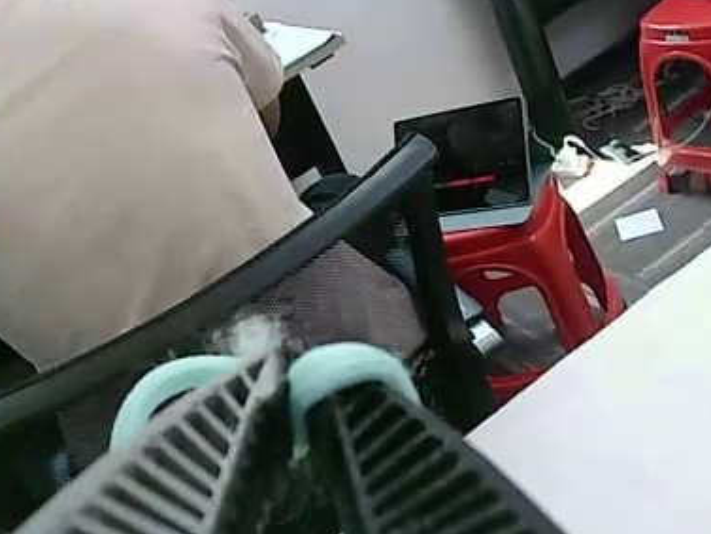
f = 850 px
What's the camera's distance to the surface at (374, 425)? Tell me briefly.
The camera sees the surface at (374, 425) at a depth of 112 mm.
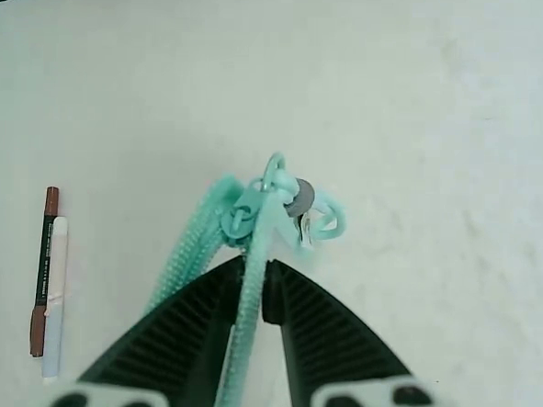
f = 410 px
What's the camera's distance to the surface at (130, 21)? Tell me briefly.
The camera sees the surface at (130, 21) at a depth of 342 mm.
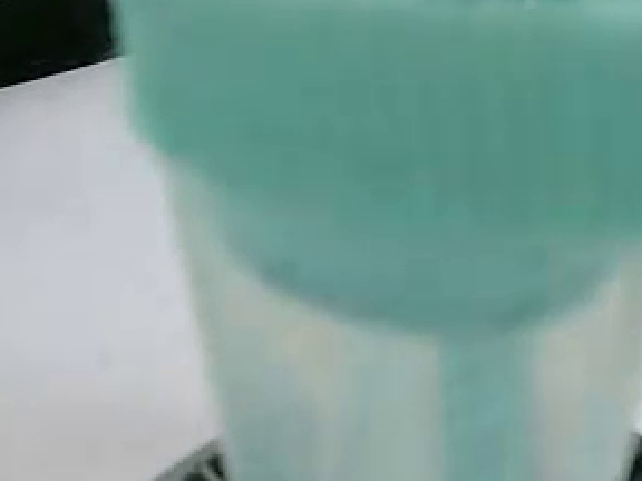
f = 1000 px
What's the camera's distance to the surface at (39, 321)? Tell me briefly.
The camera sees the surface at (39, 321) at a depth of 322 mm.
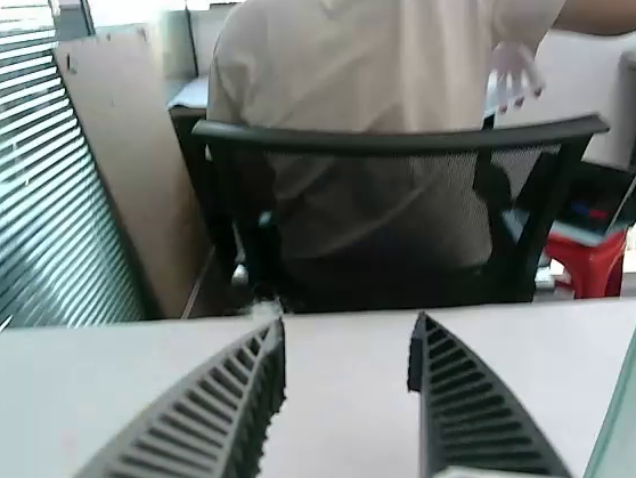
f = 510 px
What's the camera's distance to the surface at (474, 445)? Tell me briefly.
The camera sees the surface at (474, 445) at a depth of 89 mm.
